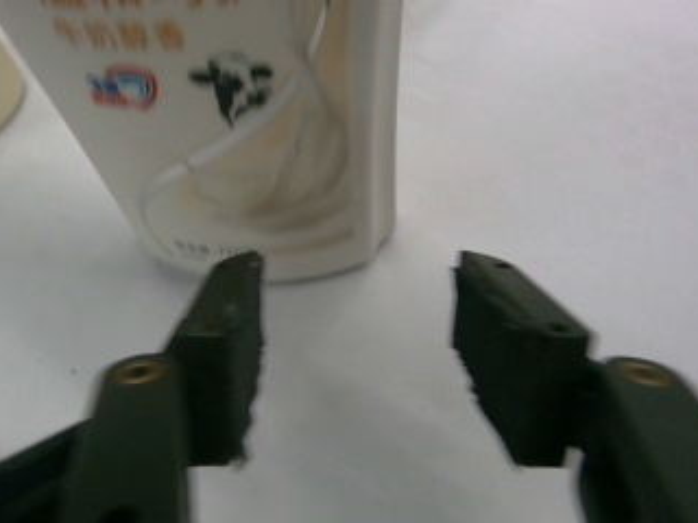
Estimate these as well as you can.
### What's the straight distance from the blue-pump bottle @ x=260, y=131 over to the surface at x=487, y=160? No need to be exact.
Around 0.12 metres.

### Of the two, the blue-pump bottle @ x=260, y=131 and the surface at x=668, y=384, which one is farther back?
The blue-pump bottle @ x=260, y=131.

### What's farther from the viewpoint: the surface at x=367, y=53 or the surface at x=487, y=160?
The surface at x=487, y=160.

